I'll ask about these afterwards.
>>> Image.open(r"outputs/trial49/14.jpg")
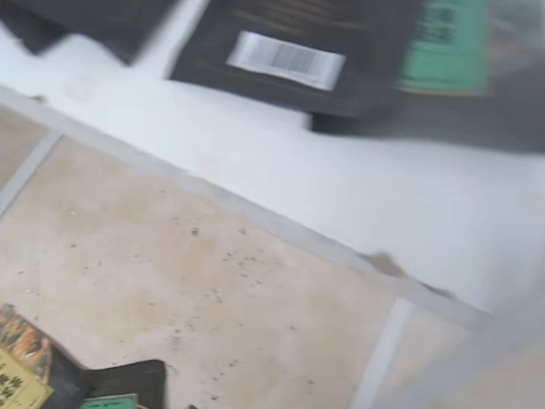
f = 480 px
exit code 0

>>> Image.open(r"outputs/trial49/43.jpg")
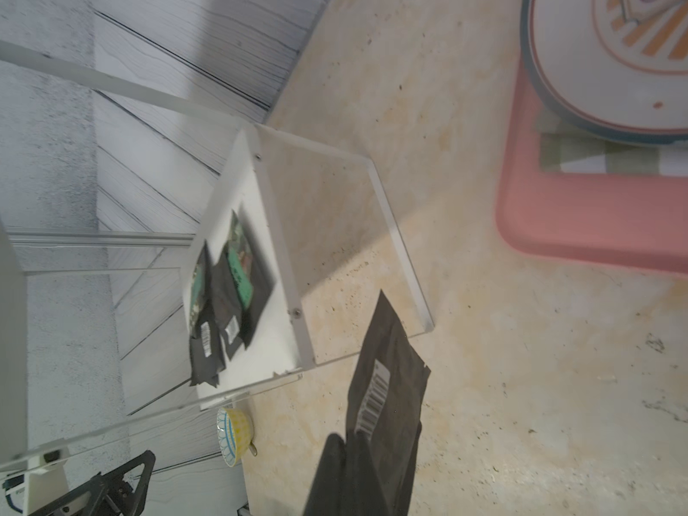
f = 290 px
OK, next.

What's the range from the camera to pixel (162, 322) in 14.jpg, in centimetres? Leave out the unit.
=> 29.7
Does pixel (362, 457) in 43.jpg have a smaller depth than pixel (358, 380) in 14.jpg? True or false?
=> true
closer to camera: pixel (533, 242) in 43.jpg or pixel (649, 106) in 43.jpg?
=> pixel (649, 106) in 43.jpg
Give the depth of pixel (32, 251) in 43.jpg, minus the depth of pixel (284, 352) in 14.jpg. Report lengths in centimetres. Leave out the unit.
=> 39.4
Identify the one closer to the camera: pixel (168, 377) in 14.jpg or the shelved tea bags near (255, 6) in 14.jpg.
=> shelved tea bags near (255, 6) in 14.jpg
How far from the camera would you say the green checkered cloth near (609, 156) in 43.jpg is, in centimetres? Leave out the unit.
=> 18.6
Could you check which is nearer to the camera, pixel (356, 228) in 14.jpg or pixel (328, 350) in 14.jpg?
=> pixel (356, 228) in 14.jpg
